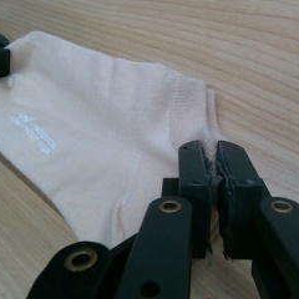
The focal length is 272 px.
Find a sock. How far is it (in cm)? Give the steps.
Pixel: (86, 150)
Edge pixels: (26, 177), (144, 62)
Size in the image = √((144 - 26)² + (177 - 62)²) = 165 px
True size ≈ 9.0 cm
Distance = focal length · true size / size in the image = 272 · 9.0 / 165 = 14.8 cm
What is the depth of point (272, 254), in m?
0.062
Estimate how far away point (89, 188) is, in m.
0.120
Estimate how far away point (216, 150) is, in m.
0.102
